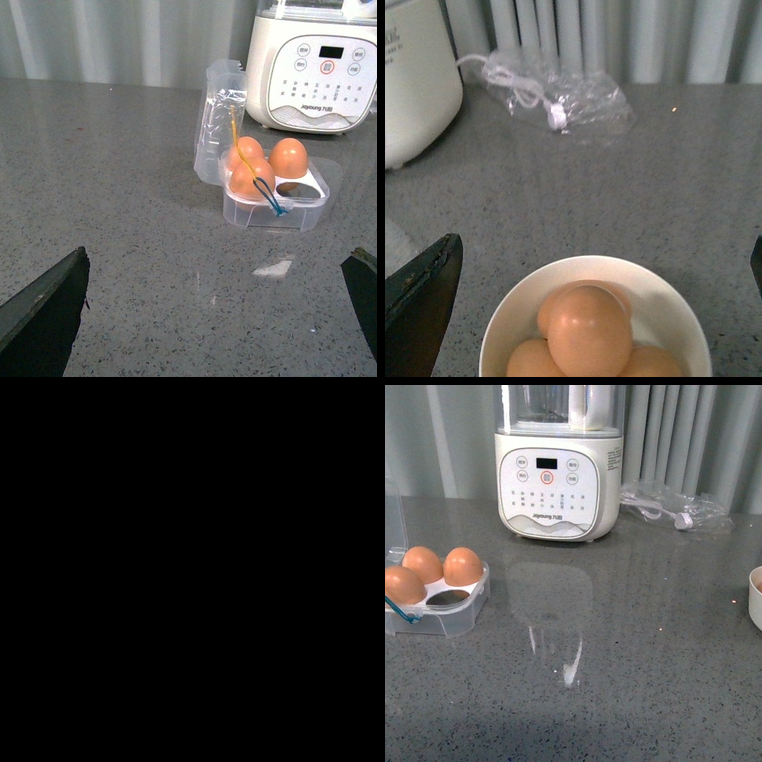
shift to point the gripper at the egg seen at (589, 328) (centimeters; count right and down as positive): 0.0, 7.6
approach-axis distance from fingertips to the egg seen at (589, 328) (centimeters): 2.8
